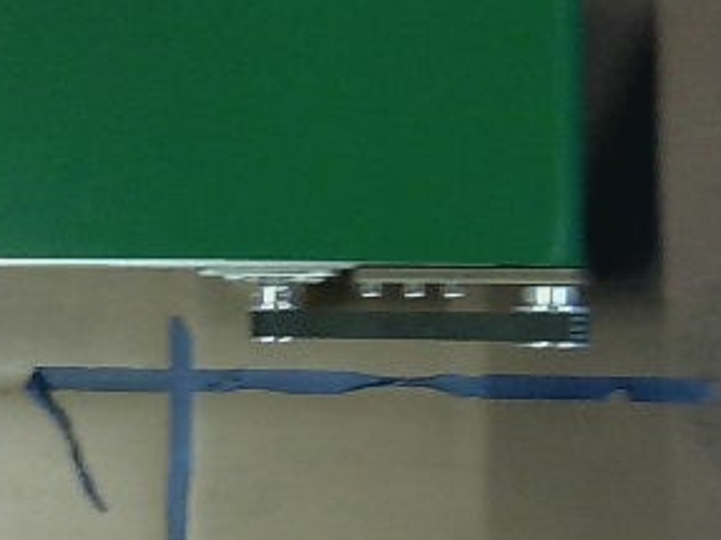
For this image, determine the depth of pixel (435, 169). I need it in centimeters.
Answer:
About 41.0 cm from the camera.
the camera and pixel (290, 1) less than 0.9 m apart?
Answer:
Yes
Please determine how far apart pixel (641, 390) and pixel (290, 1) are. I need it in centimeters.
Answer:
Estimated: 20.6 cm.
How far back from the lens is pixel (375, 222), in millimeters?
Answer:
I'd say 408 mm.
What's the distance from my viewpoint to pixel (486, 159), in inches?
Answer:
It's 16.1 in away.
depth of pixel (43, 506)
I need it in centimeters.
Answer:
Its depth is about 48.1 cm.
